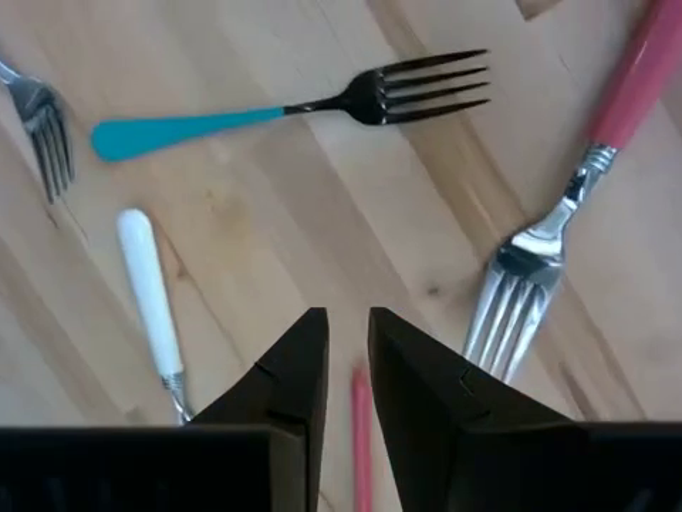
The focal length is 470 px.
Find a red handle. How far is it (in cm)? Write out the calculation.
Pixel: (651, 63)
Endpoints: (625, 53), (668, 79)
Apparent size = sqrt((668 - 625)^2 + (79 - 53)^2) = 50 px
Real size ≈ 1.6 cm
Distance from the camera = focal length * real size / apparent size = 470 * 1.6 / 50 = 15.0 cm
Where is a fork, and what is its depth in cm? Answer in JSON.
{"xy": [524, 269], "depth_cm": 18.0}
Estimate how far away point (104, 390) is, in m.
0.257
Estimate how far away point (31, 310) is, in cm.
25.6
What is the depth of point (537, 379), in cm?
19.3
